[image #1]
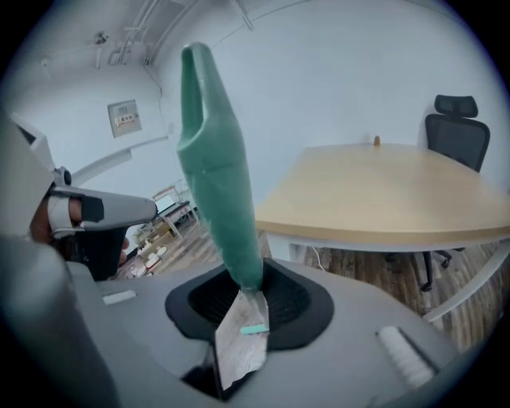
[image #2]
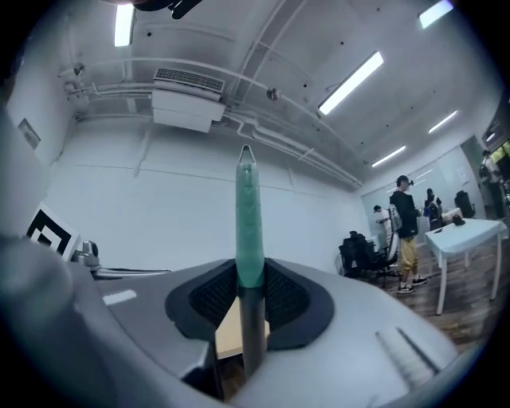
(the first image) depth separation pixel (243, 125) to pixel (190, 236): 0.35 m
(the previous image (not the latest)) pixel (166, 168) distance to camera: 1.79 m
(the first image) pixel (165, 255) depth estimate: 1.26 m
